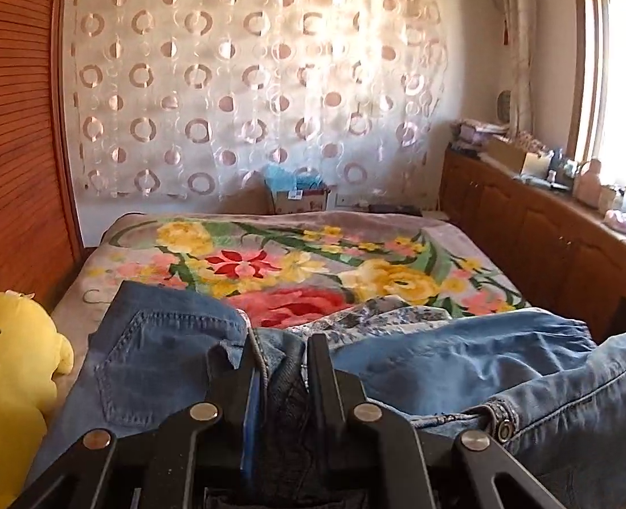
Measured in 3D, the distance from the spot at column 585, row 282 to the spot at column 331, row 101 is 164 cm.
Along the optical axis, the spot at column 278, row 80 lies beyond the spot at column 74, row 337 by 117 cm.
Between the spot at column 147, row 104 and the spot at column 223, row 459, the more distant from the lens is the spot at column 147, row 104.
Along the camera's viewing axis, the spot at column 585, row 282 is 121 cm out.
Seen from the camera, the spot at column 500, row 116 lies at a depth of 200 cm.
The spot at column 331, row 101 is at a depth of 188 cm.
